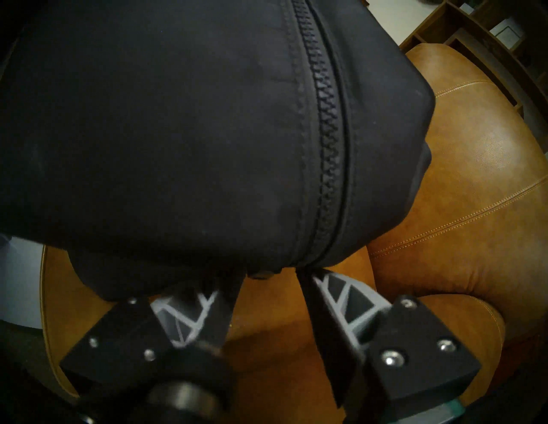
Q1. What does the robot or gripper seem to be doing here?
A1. It seems to be handling a black bag on a tan leather-look seat, perhaps to open it or move it.

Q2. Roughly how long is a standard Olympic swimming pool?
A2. 50 metres

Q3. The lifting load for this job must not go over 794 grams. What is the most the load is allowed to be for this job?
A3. The load may be at most 794 grams.

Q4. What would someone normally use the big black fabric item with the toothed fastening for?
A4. Carrying and storing belongings

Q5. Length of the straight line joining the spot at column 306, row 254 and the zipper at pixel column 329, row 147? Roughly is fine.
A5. 0.04m

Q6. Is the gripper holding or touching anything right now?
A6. Its fingertips are at the lower edge of the black bag and seem to be touching it, though a firm grip isn't clear.

